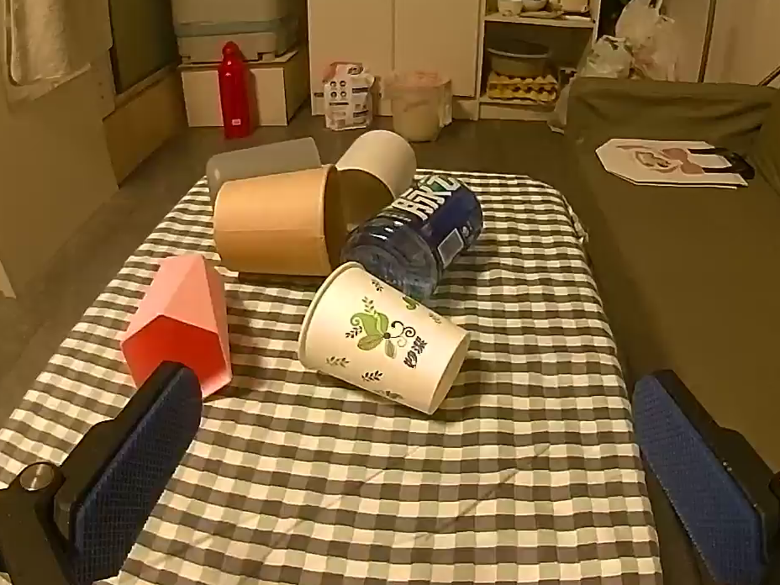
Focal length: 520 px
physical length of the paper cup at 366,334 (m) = 0.089
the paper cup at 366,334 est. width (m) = 0.057
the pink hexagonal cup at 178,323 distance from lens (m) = 0.262
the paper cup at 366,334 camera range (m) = 0.273
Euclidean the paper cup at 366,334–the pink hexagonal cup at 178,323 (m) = 0.105
